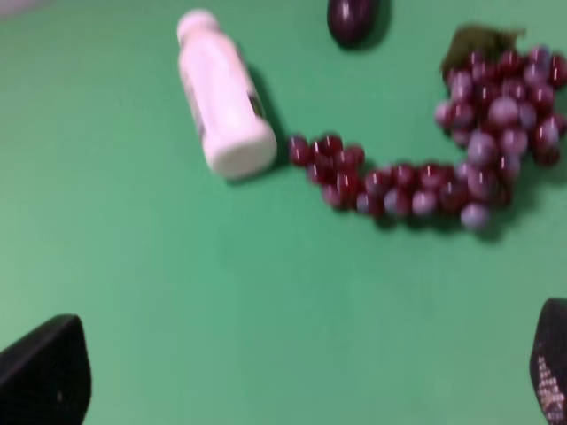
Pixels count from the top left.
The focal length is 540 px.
<question>how far r the fingers from the white bottle located at column 221, row 96
Use inches.</question>
<answer>10.9 in</answer>
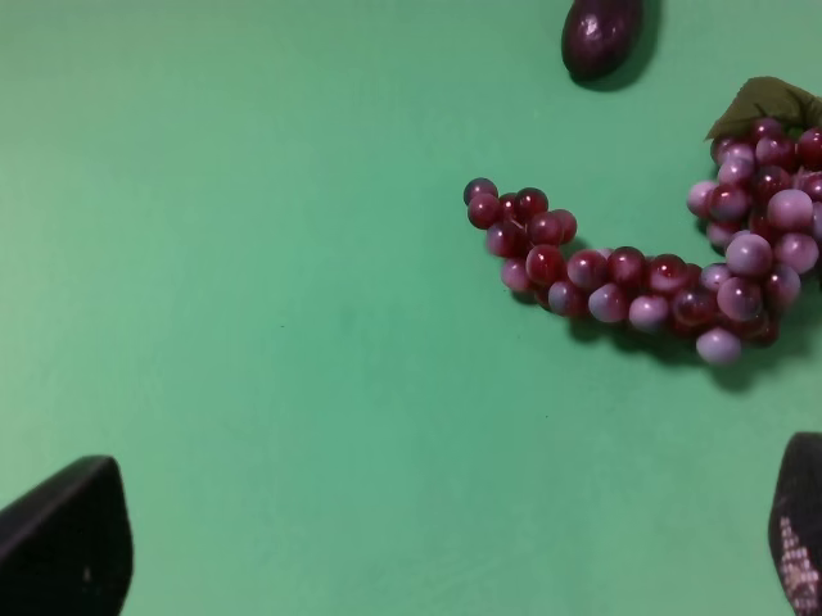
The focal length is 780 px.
<question>how far r the fingers from the eggplant
Use inches.</question>
<answer>14.2 in</answer>
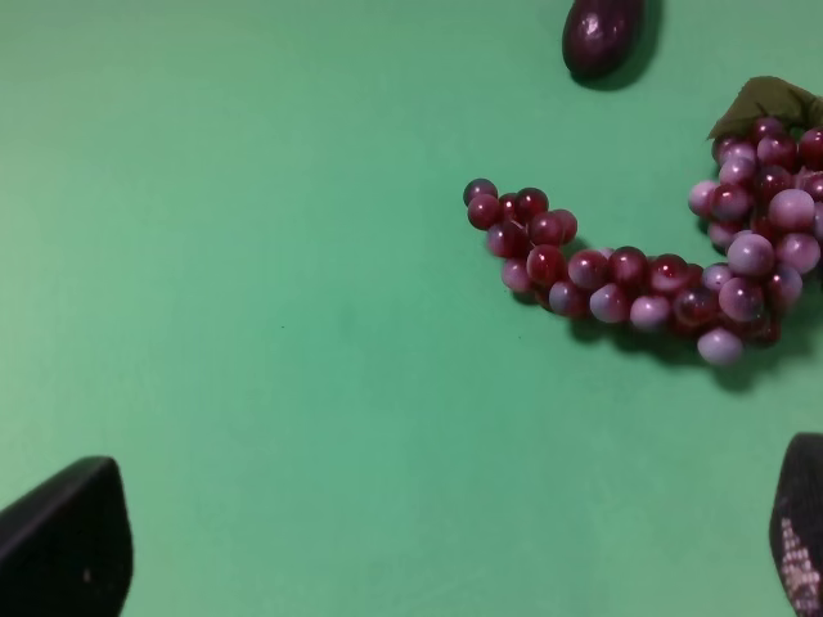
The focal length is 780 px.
<question>how far r the fingers from the grapes located at column 643, row 277
Use inches.</question>
<answer>9.2 in</answer>
